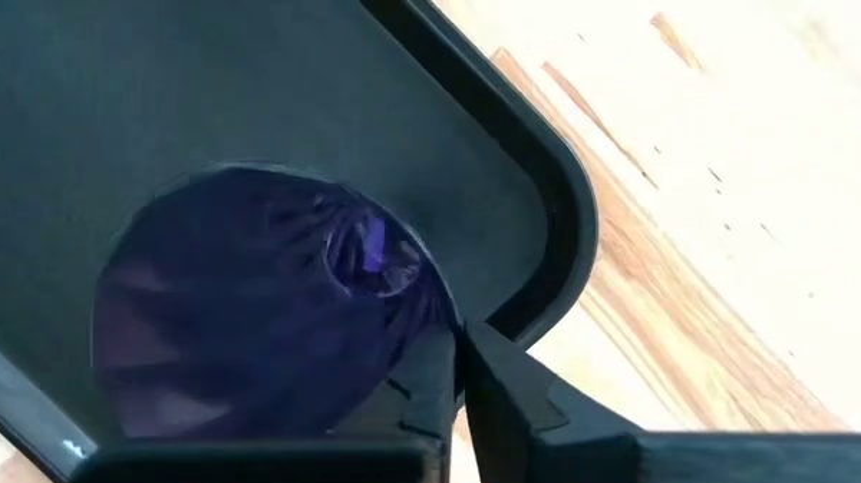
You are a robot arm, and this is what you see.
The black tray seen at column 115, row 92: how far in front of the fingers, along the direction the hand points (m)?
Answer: I'd say 0.187 m.
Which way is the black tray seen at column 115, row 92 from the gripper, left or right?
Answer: Left.
